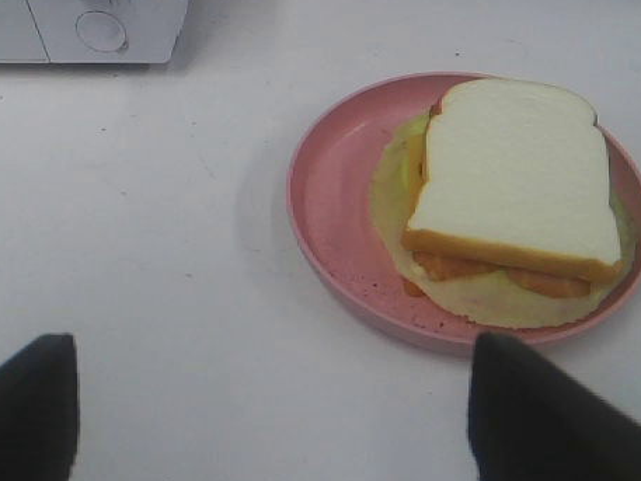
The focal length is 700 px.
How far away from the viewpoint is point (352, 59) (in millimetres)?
541

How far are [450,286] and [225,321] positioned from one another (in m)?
0.129

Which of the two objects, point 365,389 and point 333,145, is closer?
point 365,389

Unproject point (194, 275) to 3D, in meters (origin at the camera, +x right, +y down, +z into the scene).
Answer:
(-0.077, 0.021, 0.423)

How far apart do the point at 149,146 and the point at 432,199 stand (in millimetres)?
211

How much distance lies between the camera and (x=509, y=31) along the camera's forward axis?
1.843 ft

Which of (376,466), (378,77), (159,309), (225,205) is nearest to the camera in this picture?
(376,466)

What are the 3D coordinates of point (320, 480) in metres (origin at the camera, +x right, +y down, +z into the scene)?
(0.000, 0.117, 0.354)

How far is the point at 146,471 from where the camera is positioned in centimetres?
35.5

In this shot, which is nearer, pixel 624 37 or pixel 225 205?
pixel 225 205

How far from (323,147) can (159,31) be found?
14.9cm

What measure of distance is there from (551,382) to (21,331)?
1.194 ft

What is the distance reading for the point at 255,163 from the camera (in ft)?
1.566

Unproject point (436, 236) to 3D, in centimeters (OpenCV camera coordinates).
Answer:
(6.1, -0.2, 37.7)

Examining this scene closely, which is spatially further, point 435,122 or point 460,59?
point 460,59

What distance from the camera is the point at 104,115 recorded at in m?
0.505

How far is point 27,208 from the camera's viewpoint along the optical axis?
17.85 inches

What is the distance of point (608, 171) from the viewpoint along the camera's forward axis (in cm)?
40.4

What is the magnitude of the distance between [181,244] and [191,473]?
0.464 ft

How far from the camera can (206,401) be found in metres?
0.376

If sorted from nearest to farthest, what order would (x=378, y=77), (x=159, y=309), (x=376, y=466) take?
(x=376, y=466) → (x=159, y=309) → (x=378, y=77)

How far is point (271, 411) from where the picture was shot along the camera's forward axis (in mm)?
374

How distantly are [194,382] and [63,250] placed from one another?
0.418 feet
